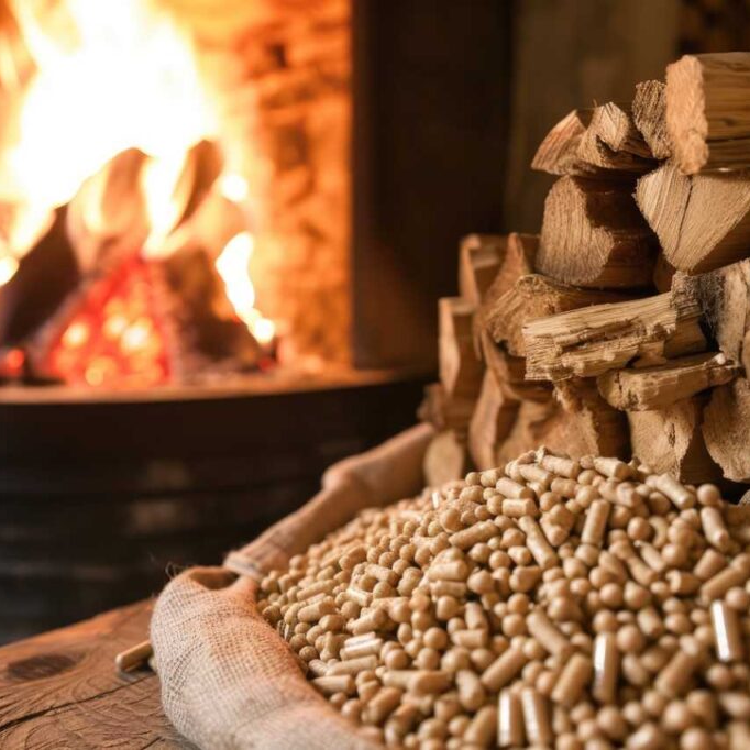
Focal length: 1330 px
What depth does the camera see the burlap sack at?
80.6cm
